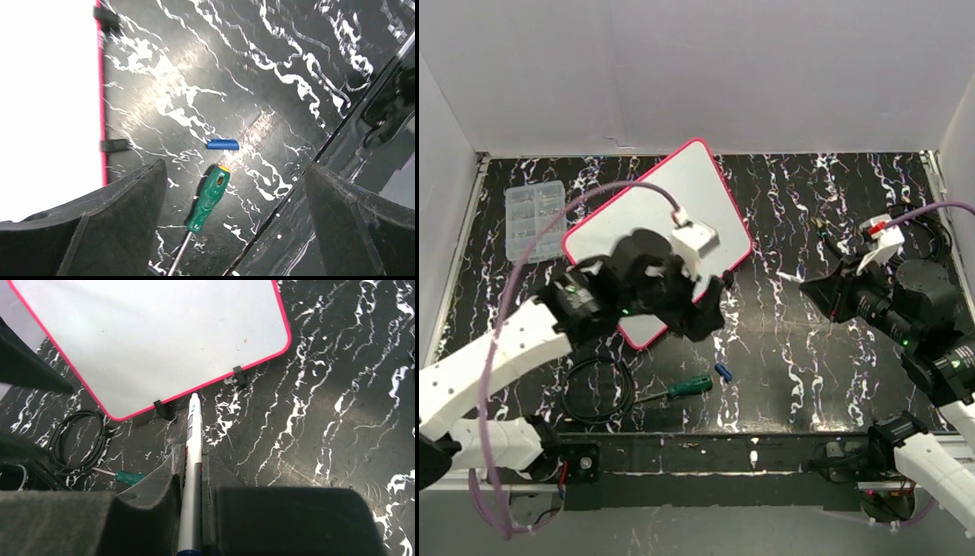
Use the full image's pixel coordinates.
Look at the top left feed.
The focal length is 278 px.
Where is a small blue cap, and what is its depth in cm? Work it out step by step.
Position in the image: (222, 144)
Edge pixels: (206, 144), (239, 144)
Apparent span = 239 - 206 = 33 px
Actual span ~ 4.2 cm
Distance = focal length * actual span / apparent span = 278 * 4.2 / 33 = 35.4 cm
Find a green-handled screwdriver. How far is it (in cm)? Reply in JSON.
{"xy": [209, 199], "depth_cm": 33.8}
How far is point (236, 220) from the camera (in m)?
0.371
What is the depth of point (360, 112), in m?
0.434
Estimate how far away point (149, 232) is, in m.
0.121
